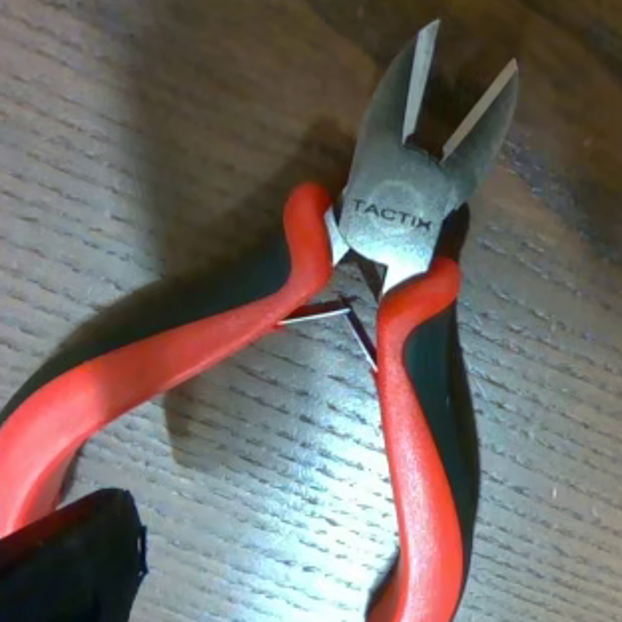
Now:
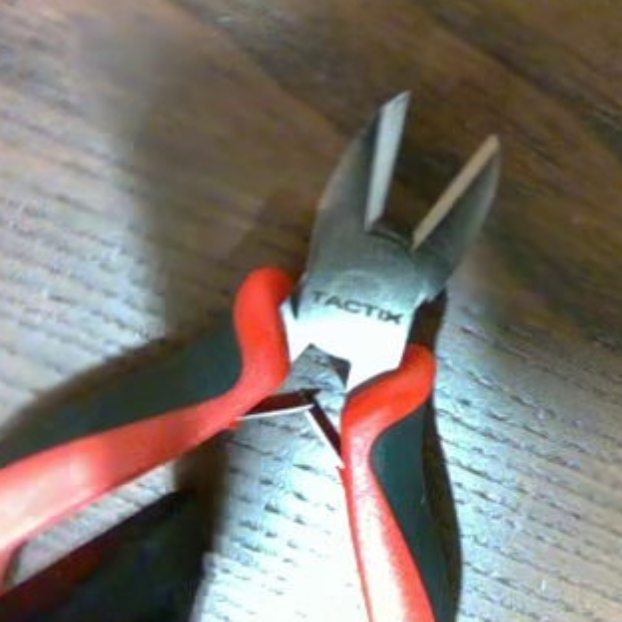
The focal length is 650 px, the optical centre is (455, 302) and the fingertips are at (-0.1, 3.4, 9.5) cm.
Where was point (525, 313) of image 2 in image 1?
[539, 230]
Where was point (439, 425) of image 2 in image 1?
[461, 337]
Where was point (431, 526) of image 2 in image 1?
[454, 428]
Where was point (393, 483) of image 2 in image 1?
[422, 382]
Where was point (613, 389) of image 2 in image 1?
[618, 303]
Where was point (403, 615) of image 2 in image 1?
[429, 507]
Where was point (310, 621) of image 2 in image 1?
[340, 529]
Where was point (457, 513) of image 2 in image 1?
[476, 422]
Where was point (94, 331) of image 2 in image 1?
[150, 250]
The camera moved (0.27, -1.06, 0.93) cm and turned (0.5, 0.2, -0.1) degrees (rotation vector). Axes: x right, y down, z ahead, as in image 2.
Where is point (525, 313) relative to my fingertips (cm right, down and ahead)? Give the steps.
Same point in image 1: (539, 230)
Lens distortion: small
With the camera's turn undone = (539, 230) rotated by (-0.5, -0.2, 0.1) degrees = (537, 236)
Parallax in y = 236 - 313 = -77 px
Pixels from centre = 236 - 302 = -66 px
Depth = (focal length · move down - pixels from centre · move ahead) / parallax = (650 · (-1.06) - (-66) · 0.93) / (-77) = (-689 - (-61.38)) / (-77) = -627.62 / (-77) = 8.2 cm
Right of the camera = (x - centre x) · depth / focal length = (525 - 455) · 8.2 / 650 = 0.9 cm
Down from the camera = (y - centre y) · depth / focal length = (313 - 302) · 8.2 / 650 = 0.1 cm
From the fingertips = (right, down, depth) - fingertips = (0.9, 0.1, 8.2) - (-0.1, 3.4, 9.5) = (1.0, -3.3, -1.3) cm
Is that point where the fingertips would close? no
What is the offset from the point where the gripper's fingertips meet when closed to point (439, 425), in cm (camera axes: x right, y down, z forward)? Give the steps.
Same point in image 1: (461, 337)
Lens distortion: small
With the camera's turn undone = (461, 337) rotated by (-0.5, -0.2, 0.1) degrees = (459, 343)
Parallax in y = 343 - 425 = -82 px
Pixels from centre = 343 - 302 = 41 px
Depth = (focal length · move down - pixels from centre · move ahead) / parallax = (650 · (-1.06) - 41 · 0.93) / (-82) = (-689 - 38.13) / (-82) = -727.13 / (-82) = 8.9 cm
Right of the camera = (x - centre x) · depth / focal length = (439 - 455) · 8.9 / 650 = -0.2 cm
Down from the camera = (y - centre y) · depth / focal length = (425 - 302) · 8.9 / 650 = 1.7 cm
From the fingertips = (right, down, depth) - fingertips = (-0.2, 1.7, 8.9) - (-0.1, 3.4, 9.5) = (-0.1, -1.7, -0.6) cm
Is that point where the fingertips would close? no
